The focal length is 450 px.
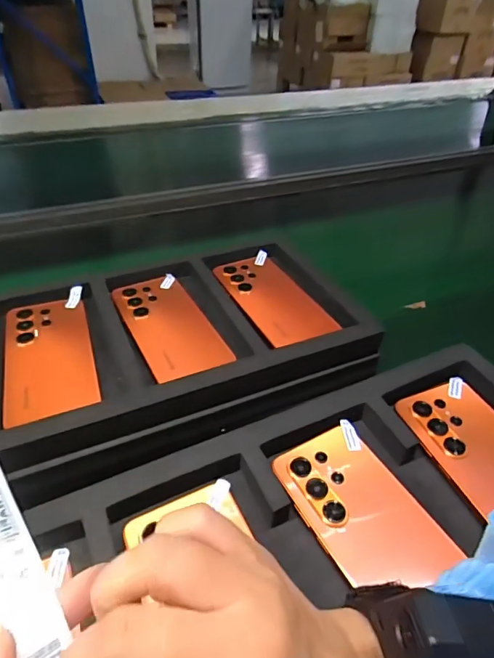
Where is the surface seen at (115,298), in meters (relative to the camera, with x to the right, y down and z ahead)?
(-0.142, -0.033, 0.486)

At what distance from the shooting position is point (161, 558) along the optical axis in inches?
5.66

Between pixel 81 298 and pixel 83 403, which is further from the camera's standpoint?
pixel 81 298

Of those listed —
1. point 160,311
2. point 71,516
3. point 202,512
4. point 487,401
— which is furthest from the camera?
point 160,311

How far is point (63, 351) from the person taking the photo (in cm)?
43.0

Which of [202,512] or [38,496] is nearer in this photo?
[202,512]

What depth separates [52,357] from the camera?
423 mm

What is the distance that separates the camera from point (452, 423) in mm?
379

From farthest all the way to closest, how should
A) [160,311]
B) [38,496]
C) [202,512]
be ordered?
[160,311] > [38,496] > [202,512]

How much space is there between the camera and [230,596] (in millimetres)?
144

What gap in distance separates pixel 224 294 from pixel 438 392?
0.777 ft

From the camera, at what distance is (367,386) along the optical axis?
38.4 cm

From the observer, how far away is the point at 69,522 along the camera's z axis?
11.31 inches

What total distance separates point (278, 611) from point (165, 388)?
9.96 inches

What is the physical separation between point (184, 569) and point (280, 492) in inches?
7.15

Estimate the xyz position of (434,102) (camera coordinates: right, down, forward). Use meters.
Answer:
(0.634, -0.766, 1.515)

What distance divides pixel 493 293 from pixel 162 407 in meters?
0.99

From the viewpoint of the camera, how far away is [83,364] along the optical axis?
1.368 ft

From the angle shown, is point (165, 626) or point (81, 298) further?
point (81, 298)

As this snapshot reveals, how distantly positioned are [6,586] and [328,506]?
0.21m

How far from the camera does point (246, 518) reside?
314 millimetres

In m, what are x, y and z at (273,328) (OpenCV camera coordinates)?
(0.027, 0.000, 0.461)

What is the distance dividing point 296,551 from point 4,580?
0.19m
